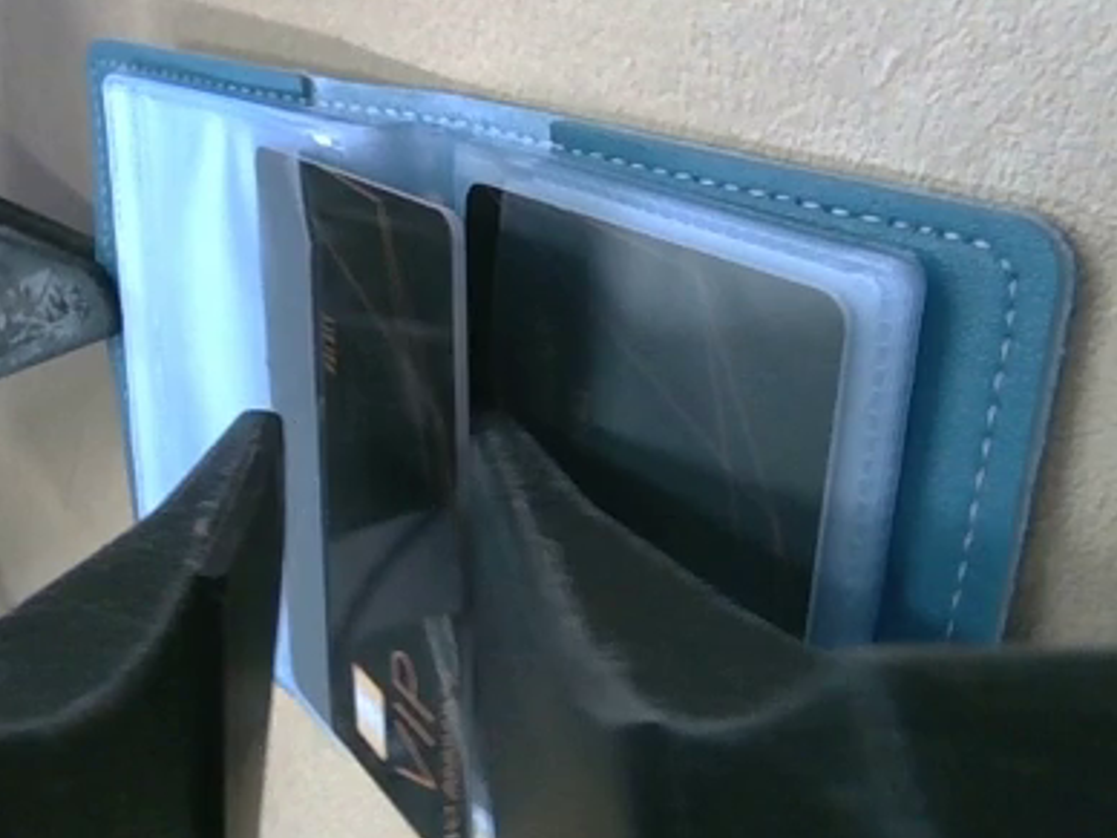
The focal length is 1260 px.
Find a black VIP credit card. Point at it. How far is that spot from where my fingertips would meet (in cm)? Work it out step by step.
Where the fingertips would meet: pixel (372, 434), depth ≈ 15.0 cm
Black VIP credit card: pixel (384, 234), depth ≈ 14.8 cm
Ahead = object depth - fingertip depth = 14.8 - 15.0 = -0.2 cm
Right of the fingertips ≈ 0.1 cm
Down from the fingertips ≈ -2.4 cm
Distance = √(ahead² + right² + down²) = √((-0.2)² + 0.1² + (-2.4)²) = 2.4 cm
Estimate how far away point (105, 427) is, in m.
0.28
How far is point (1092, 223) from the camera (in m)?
0.10
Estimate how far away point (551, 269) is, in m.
0.14
